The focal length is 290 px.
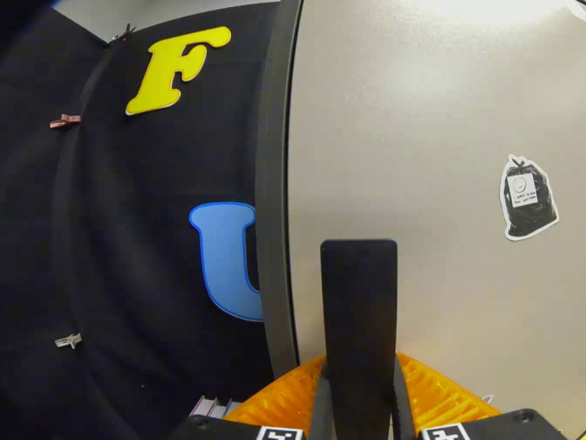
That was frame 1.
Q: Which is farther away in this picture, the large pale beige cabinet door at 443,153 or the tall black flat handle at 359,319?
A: The large pale beige cabinet door
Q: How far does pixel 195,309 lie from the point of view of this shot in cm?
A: Approx. 62.7cm
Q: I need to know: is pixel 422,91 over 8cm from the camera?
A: Yes
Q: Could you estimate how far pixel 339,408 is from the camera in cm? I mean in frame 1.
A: Approx. 10.5cm
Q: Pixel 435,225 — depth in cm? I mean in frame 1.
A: Approx. 13.4cm
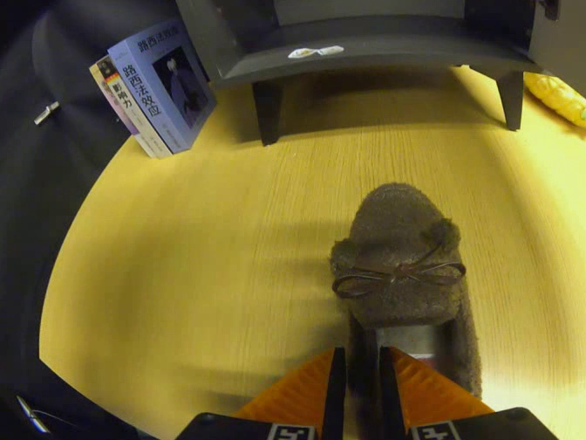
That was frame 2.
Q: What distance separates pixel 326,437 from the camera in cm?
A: Approx. 6.3cm
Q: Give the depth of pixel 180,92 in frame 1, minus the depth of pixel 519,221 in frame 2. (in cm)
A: 42.9cm
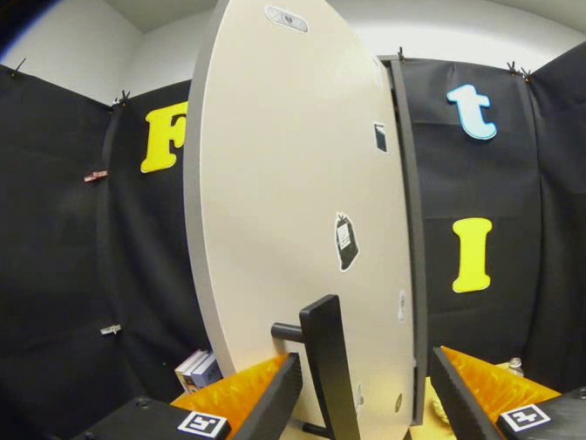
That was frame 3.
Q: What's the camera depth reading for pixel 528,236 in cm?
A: Approx. 74.9cm
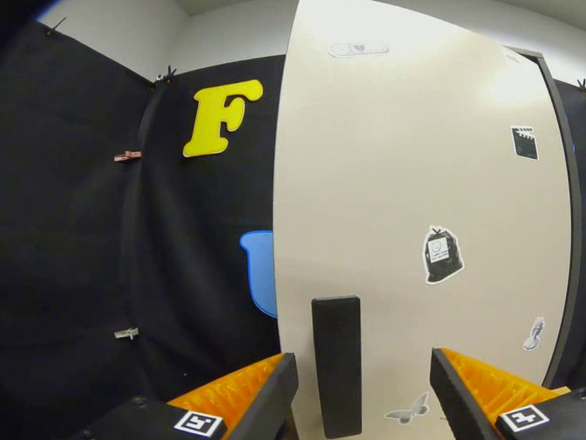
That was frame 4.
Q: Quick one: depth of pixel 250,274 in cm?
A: Approx. 82.5cm
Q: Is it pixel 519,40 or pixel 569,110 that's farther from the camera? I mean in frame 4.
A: Pixel 519,40
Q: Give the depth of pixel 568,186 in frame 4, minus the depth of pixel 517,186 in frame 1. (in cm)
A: 9.2cm
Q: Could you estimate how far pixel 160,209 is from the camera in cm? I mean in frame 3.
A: Approx. 99.7cm
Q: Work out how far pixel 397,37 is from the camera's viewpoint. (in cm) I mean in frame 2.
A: Approx. 24.5cm
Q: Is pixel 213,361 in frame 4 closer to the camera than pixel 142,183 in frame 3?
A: Yes
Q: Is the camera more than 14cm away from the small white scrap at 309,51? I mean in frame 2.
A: Yes
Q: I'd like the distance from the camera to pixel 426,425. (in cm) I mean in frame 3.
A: Approx. 48.4cm
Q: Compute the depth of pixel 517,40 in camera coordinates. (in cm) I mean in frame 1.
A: Approx. 11.6cm
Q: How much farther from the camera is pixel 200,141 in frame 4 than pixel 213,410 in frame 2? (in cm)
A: 72.1cm
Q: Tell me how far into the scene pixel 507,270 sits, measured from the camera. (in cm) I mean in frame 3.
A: Approx. 77.0cm
